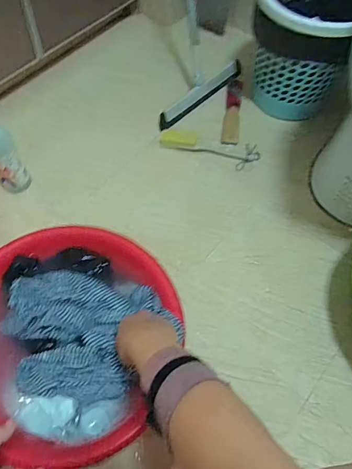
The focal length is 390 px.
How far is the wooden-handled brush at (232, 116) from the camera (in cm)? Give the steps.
Edges: (235, 79), (229, 144)
Real span across the line of sight ≈ 16.8 cm
Apparent span = √((235 - 229)² + (144 - 79)²) = 65 px
Depth = focal length × real span / apparent span = 390 × 16.8 / 65 = 100.8 cm
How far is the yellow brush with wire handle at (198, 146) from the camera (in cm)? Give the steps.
Edges: (159, 137), (259, 159)
Real span across the line of sight ≈ 24.6 cm
Apparent span = √((259 - 159)² + (159 - 137)²) = 102 px
Depth = focal length × real span / apparent span = 390 × 24.6 / 102 = 94.1 cm
